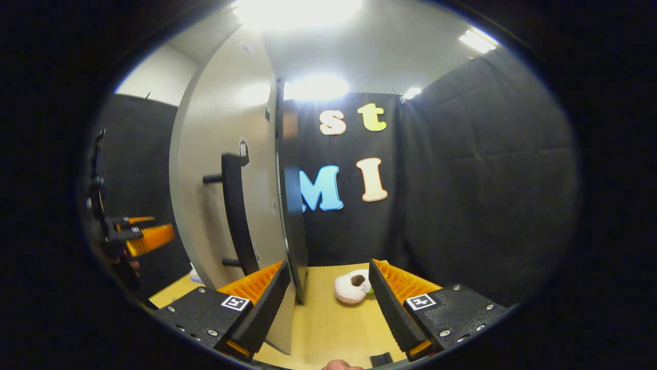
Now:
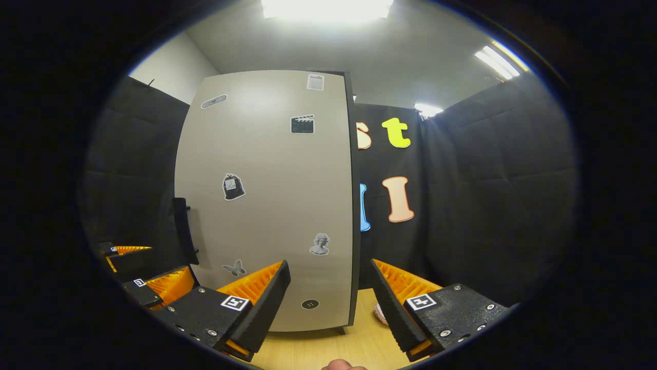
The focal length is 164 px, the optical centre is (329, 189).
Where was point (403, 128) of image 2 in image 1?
[379, 113]
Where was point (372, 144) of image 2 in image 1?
[347, 129]
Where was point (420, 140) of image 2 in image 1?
[397, 123]
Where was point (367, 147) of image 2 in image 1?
[342, 132]
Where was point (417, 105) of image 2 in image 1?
[397, 89]
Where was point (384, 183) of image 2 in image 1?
[357, 164]
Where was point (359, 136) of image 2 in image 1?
[333, 123]
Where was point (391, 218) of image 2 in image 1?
[364, 197]
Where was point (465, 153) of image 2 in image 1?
[439, 133]
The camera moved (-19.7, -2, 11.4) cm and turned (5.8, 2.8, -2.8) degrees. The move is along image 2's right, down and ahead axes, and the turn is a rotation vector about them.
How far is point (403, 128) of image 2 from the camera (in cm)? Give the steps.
Same point in image 1: (379, 113)
Lens distortion: too large to triangulate
Estimated depth ~ 108.4 cm
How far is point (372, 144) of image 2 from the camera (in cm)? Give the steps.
Same point in image 1: (347, 129)
Lens distortion: too large to triangulate
Estimated depth ~ 102.0 cm
